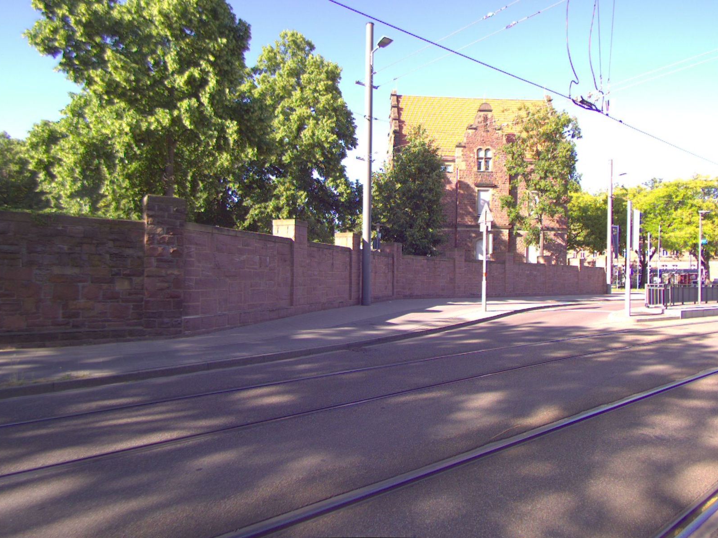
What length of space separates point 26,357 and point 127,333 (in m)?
1.91

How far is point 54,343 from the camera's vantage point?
8.06 m

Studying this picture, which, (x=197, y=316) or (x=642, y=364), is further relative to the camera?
(x=197, y=316)

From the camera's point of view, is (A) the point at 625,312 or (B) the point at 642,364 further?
(A) the point at 625,312

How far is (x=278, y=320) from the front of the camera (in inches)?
445

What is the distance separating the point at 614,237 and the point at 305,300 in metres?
39.3

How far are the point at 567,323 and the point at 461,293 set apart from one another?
11464 mm

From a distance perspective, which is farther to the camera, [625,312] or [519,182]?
[519,182]

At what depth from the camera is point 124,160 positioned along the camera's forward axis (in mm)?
18400

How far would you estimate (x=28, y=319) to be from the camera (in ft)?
26.1

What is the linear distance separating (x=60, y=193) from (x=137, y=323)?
8980 millimetres

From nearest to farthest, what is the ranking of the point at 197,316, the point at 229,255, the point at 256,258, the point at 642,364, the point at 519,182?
the point at 642,364 → the point at 197,316 → the point at 229,255 → the point at 256,258 → the point at 519,182

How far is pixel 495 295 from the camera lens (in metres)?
24.6

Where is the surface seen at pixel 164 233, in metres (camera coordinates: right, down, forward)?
(-3.90, -0.68, 8.98)

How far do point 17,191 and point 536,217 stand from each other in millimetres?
67312

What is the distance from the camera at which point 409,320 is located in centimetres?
1230

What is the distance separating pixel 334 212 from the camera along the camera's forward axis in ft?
126

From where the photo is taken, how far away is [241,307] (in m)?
11.0

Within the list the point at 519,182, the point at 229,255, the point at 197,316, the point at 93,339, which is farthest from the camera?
the point at 519,182

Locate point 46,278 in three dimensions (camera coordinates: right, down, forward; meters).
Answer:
(-5.61, 0.17, 8.10)

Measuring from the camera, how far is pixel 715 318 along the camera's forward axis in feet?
51.0

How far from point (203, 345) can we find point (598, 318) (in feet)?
41.5

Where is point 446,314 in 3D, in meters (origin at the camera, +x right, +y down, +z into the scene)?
(2.78, 1.41, 13.96)
